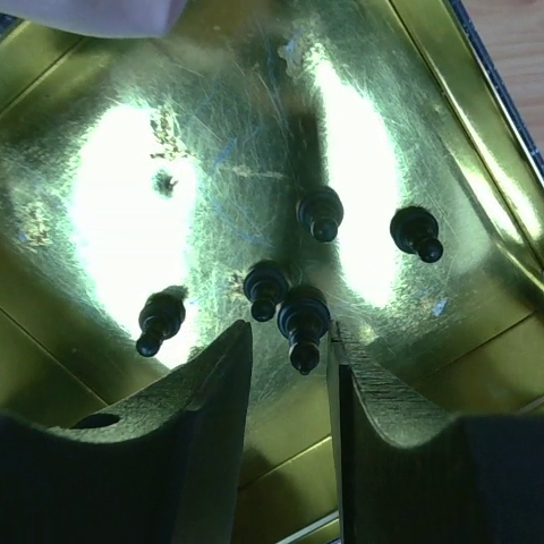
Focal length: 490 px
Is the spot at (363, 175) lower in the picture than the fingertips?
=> no
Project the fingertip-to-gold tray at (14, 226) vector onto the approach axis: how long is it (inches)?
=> around 1.4 inches
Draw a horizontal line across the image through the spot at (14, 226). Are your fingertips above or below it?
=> below
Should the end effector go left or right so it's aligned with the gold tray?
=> left
